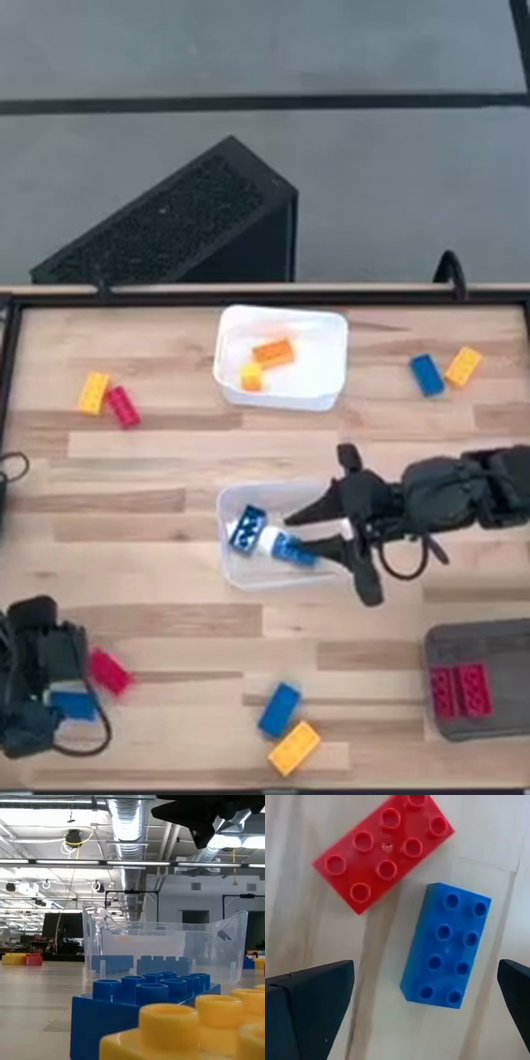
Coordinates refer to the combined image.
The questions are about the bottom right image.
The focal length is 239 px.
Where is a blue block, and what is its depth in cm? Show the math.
Position in the image: (446, 945)
Edge pixels: (428, 1004), (460, 889)
Apparent span = sqrt((460 - 428)^2 + (1004 - 889)^2) = 119 px
Real span: about 6.5 cm
Depth = focal length * real span / apparent span = 239 * 6.5 / 119 = 13.1 cm
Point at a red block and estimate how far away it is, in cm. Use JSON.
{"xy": [384, 849], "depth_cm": 11.5}
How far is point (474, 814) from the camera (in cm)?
14.4
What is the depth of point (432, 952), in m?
0.13
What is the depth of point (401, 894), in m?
0.14
